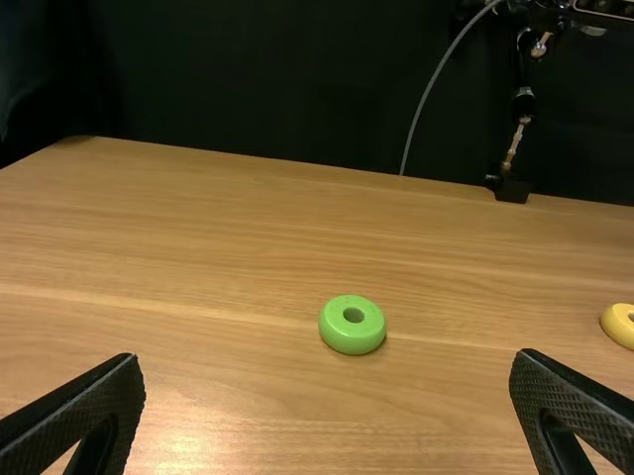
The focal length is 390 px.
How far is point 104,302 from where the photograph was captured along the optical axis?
30.4 cm

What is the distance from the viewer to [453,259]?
42.2 centimetres

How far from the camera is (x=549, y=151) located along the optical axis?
2.283 feet

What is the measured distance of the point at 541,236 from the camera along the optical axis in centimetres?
49.5

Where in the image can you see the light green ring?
(353, 325)

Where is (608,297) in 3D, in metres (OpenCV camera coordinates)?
(0.297, 0.064, 0.395)

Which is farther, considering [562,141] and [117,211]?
[562,141]

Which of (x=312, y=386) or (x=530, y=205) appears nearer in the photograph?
(x=312, y=386)

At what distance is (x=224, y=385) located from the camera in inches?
10.02

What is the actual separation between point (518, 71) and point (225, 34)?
46.1cm

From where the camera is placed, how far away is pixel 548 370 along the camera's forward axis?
7.2 centimetres

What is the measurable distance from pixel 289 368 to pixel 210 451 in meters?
0.07

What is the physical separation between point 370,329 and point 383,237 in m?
0.17

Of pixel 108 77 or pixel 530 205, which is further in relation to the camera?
pixel 108 77

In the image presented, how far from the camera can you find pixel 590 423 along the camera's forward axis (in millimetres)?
60

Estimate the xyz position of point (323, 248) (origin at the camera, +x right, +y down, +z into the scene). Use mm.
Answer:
(3, 14, 408)

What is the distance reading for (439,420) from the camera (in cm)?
25.2

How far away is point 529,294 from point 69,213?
481mm
